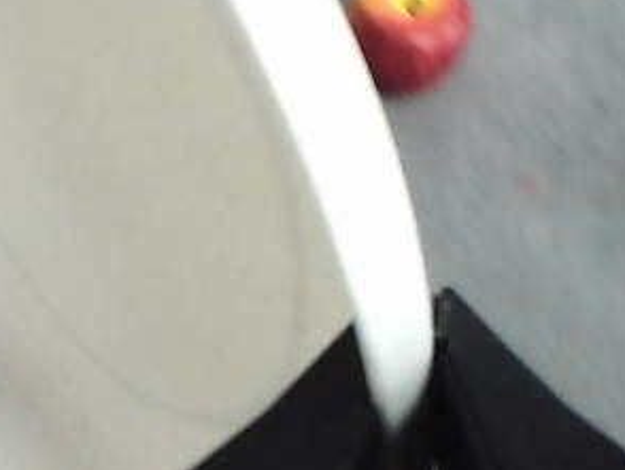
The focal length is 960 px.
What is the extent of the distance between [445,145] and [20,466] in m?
0.377

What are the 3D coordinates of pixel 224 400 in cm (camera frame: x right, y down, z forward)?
(-1.5, 2.8, 17.1)

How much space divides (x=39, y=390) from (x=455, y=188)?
14.20 inches

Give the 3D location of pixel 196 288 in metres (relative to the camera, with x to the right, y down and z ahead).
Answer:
(-0.019, 0.008, 0.162)

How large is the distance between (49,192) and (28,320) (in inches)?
1.57

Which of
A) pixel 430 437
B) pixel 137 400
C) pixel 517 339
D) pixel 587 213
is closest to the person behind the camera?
pixel 430 437

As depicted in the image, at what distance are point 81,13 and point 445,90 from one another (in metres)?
0.443

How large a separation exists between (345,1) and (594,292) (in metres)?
0.232

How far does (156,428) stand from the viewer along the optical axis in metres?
0.191

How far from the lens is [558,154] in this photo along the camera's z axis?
571 mm

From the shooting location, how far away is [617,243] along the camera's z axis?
0.551 m

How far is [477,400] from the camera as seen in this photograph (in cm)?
9.9

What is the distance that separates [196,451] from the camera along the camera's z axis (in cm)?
18.3

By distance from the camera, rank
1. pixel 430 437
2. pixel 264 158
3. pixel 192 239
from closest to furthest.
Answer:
pixel 430 437 < pixel 264 158 < pixel 192 239

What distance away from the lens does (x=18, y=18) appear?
163 mm

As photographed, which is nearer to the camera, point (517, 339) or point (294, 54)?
point (294, 54)

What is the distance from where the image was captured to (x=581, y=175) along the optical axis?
569 mm

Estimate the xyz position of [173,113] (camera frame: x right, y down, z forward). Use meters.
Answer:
(-0.021, -0.018, 0.145)

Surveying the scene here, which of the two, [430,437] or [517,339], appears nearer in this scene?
[430,437]

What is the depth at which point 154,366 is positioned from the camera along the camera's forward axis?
0.184 metres

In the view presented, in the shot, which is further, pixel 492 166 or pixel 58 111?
pixel 492 166

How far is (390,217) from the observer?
98mm
